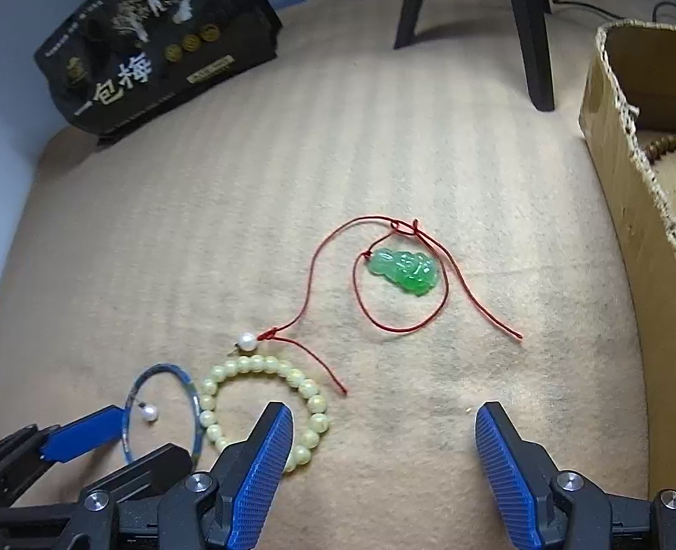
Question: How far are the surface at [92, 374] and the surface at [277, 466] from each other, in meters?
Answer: 0.190 m

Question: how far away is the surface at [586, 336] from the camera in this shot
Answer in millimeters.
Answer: 115 mm

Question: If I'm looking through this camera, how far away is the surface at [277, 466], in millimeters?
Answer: 100 mm

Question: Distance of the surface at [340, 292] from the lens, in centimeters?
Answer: 16.2 cm

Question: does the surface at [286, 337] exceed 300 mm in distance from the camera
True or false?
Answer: False

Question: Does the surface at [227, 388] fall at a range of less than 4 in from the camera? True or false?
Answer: False

